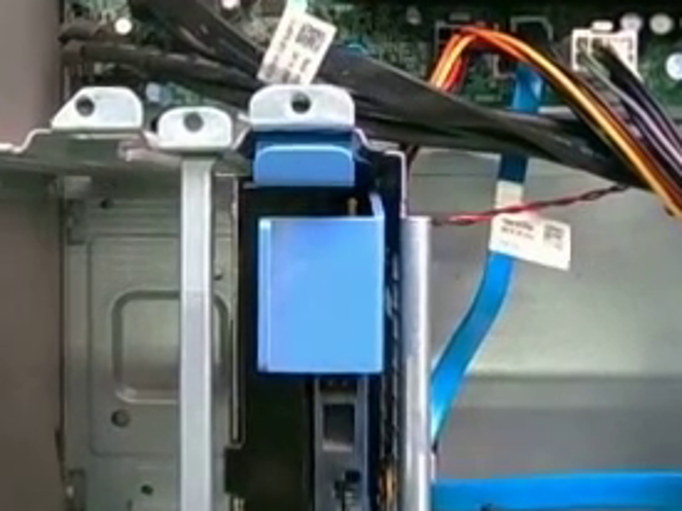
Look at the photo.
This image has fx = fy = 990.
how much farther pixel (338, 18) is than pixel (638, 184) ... 4cm.
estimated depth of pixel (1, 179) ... 25cm.
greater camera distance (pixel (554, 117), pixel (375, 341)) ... Pixel (554, 117).
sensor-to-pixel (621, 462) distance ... 33cm.
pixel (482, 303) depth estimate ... 26cm.
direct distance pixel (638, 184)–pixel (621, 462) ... 11cm.
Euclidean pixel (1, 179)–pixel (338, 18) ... 11cm.
